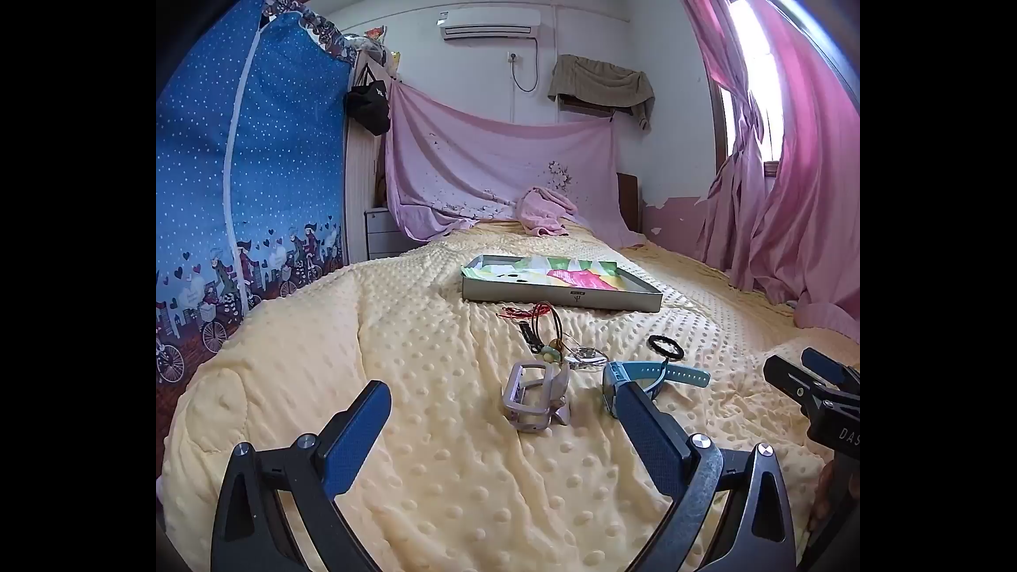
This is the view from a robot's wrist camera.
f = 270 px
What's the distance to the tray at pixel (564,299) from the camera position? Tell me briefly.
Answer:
41.7 cm.
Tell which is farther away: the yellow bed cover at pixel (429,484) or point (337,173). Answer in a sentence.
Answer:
The more distant is point (337,173).
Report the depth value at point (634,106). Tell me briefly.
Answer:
About 148.6 cm from the camera.
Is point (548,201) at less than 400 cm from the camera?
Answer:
yep
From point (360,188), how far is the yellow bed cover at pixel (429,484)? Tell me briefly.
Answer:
Around 165.7 cm.
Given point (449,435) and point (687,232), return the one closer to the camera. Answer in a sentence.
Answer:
Point (449,435) is closest.
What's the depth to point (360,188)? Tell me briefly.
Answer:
134.1 cm from the camera.
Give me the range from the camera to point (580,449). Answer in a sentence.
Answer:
It's 18.0 cm away.
